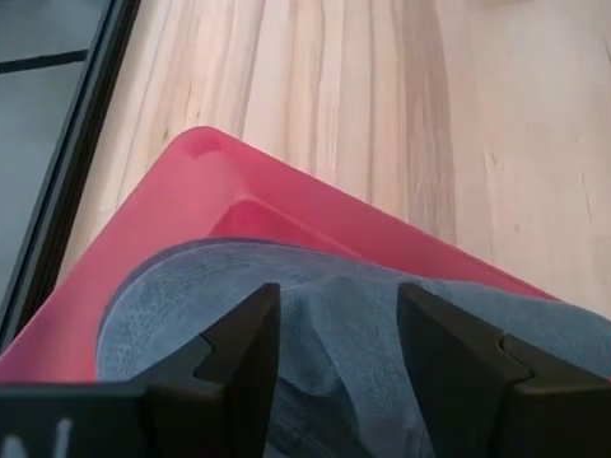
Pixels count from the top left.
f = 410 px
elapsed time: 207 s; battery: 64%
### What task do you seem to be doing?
Picking up or placing a fabric item

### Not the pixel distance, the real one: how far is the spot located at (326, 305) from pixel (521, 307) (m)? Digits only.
0.061

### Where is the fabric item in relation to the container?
The fabric item is lying in the container.

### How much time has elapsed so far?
207 s

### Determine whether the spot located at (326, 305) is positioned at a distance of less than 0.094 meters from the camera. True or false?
False.

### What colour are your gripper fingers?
Black

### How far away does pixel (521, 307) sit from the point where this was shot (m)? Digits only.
0.128

